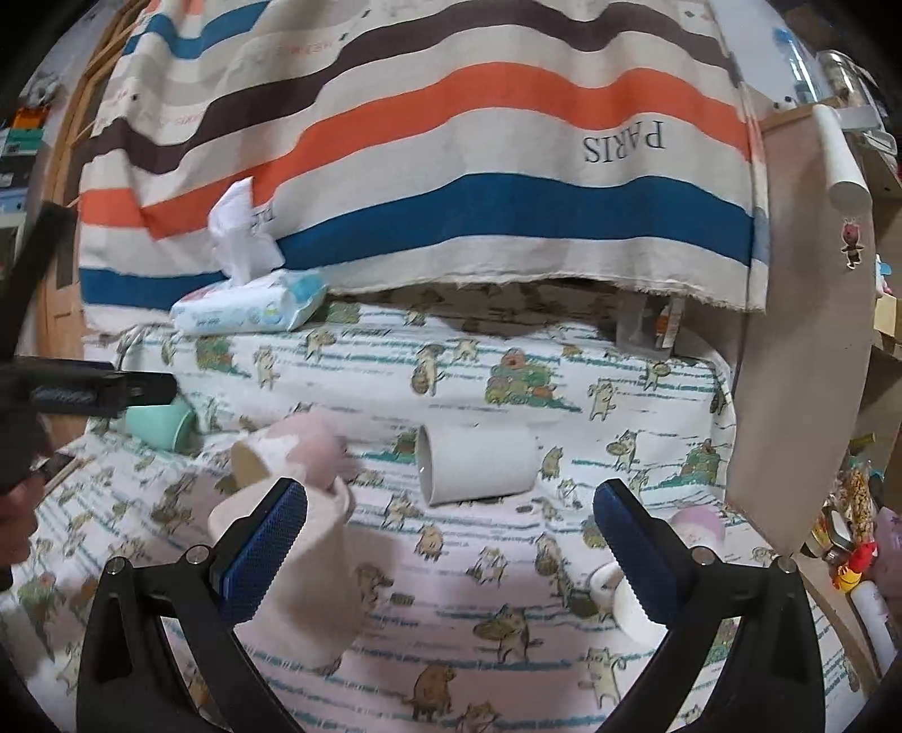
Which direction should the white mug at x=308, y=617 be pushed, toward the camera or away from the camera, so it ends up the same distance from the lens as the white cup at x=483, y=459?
away from the camera
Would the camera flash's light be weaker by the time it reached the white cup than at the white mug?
yes
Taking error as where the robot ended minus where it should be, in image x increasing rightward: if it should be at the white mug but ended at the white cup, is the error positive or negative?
positive
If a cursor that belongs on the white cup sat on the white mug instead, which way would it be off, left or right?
left
